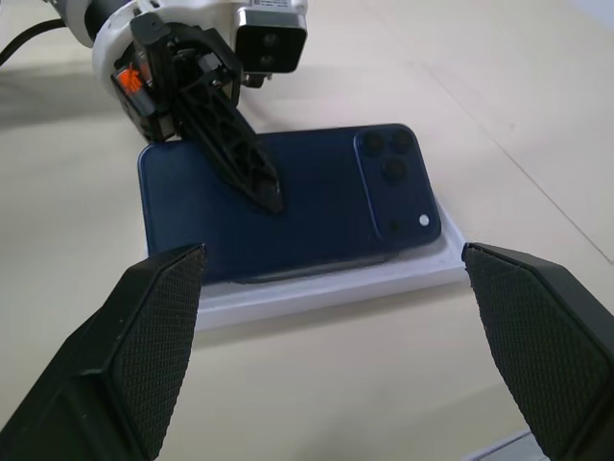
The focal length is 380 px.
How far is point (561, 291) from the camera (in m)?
0.068
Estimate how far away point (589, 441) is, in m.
0.060
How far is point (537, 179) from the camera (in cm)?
29.8
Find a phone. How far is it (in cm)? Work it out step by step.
Position in the image: (359, 199)
Edges: (144, 217), (432, 193)
Size in pixels = √((432 - 144)² + (217 - 193)²) = 289 px
Real size ≈ 16.2 cm
Depth = focal length × real size / size in pixels = 380 × 16.2 / 289 = 21.3 cm
